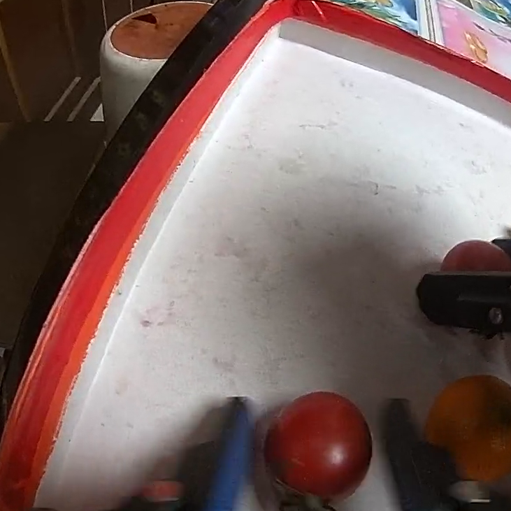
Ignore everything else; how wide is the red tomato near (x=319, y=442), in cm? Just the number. 2.7
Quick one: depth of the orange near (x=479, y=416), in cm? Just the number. 11.5
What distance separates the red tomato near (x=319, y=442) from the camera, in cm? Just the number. 10.1
